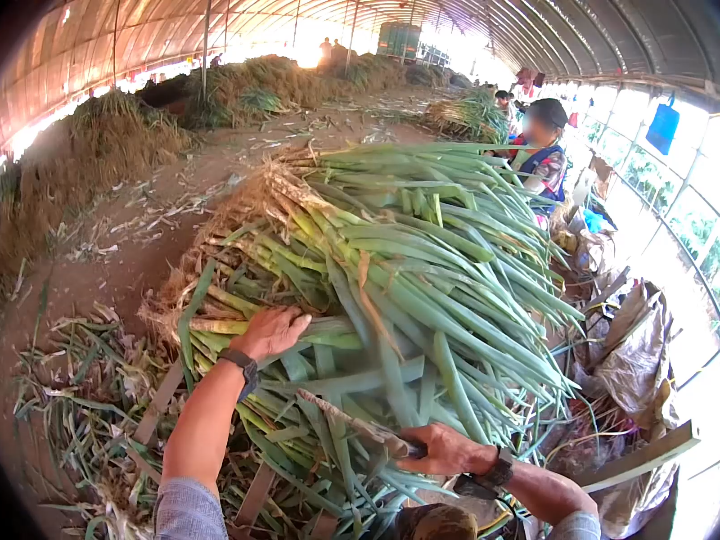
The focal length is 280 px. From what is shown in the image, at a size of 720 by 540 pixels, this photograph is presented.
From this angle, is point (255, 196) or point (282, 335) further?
point (255, 196)

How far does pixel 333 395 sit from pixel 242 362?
0.18 metres

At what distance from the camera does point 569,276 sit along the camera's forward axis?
1.37m

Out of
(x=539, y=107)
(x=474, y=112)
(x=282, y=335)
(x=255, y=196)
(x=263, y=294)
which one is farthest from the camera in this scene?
(x=474, y=112)

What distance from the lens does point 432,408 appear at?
48.1 centimetres

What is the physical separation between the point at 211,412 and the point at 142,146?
2810mm

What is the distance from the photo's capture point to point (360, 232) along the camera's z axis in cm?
54.1

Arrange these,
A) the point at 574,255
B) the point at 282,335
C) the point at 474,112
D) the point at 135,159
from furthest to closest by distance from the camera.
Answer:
the point at 474,112
the point at 135,159
the point at 574,255
the point at 282,335

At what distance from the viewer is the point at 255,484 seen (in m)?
0.43

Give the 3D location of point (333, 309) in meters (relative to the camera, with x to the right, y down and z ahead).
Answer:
(-0.058, 0.086, 0.595)

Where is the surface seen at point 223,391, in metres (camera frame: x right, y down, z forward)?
(-0.187, 0.163, 0.316)

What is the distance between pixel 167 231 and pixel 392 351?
1.59 metres

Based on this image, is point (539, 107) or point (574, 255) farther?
point (574, 255)

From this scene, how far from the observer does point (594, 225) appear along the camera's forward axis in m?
1.49

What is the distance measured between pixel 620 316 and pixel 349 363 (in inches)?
54.39

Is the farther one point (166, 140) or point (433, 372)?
point (166, 140)

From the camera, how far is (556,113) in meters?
0.88

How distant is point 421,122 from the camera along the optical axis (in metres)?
3.81

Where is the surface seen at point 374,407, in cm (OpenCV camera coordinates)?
(2.4, 25.1, 46.1)

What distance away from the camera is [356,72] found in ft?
18.26

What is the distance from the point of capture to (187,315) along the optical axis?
558 mm

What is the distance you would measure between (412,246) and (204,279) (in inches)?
20.34

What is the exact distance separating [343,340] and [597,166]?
10.831 ft
